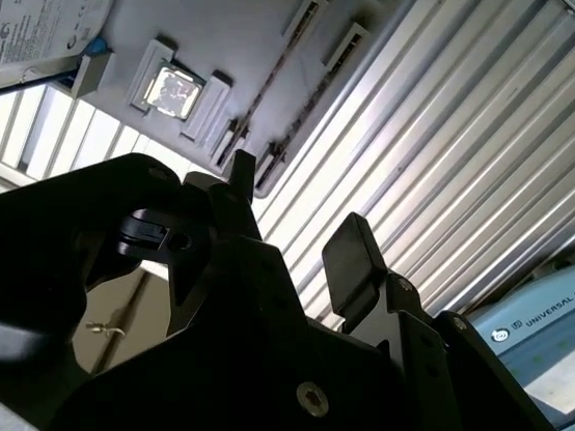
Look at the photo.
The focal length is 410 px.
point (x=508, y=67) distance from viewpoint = 31.5 centimeters
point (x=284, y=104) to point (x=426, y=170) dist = 13.5 centimeters
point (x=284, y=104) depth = 31.9 centimeters
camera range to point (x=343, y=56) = 28.9 centimeters
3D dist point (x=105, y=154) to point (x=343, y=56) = 21.1 centimeters
